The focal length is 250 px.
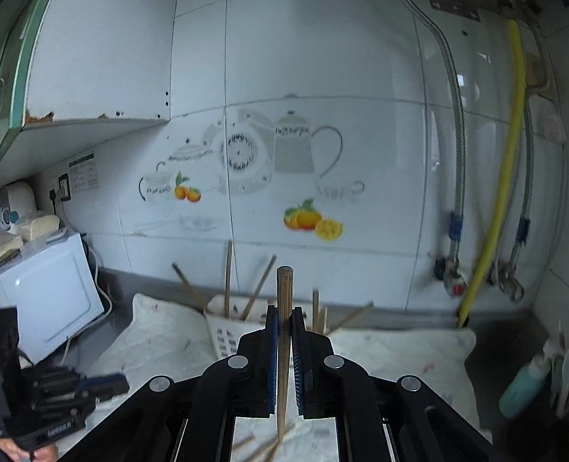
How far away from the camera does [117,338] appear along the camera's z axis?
1.561 ft

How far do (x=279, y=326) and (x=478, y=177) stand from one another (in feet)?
1.30

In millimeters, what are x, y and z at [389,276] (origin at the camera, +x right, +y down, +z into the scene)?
(182, 77, 404)

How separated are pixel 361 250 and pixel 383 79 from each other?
11.16 inches

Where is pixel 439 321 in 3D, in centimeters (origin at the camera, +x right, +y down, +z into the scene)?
(28.3, 15.8, 37.1)

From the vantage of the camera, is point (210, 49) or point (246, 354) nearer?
point (246, 354)

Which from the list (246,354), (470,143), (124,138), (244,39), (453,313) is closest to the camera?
(246,354)

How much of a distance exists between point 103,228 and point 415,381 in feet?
2.44

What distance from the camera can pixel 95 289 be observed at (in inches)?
21.26

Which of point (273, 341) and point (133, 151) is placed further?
point (133, 151)

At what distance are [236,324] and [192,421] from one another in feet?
1.08

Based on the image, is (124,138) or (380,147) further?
(124,138)

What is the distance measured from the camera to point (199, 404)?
0.06 m

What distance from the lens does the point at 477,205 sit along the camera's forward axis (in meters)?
0.32

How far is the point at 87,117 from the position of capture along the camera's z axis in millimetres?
242

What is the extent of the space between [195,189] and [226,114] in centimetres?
15.3

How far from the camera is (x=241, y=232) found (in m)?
0.45

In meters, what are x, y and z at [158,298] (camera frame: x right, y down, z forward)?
(-0.305, 0.159, 0.539)

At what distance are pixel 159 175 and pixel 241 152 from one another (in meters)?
0.19

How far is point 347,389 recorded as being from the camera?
0.06m

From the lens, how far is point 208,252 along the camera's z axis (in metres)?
0.49

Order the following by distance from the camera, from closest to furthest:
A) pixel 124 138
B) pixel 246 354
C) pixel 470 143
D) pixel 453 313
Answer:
pixel 246 354, pixel 470 143, pixel 453 313, pixel 124 138

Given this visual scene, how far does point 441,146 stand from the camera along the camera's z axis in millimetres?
320
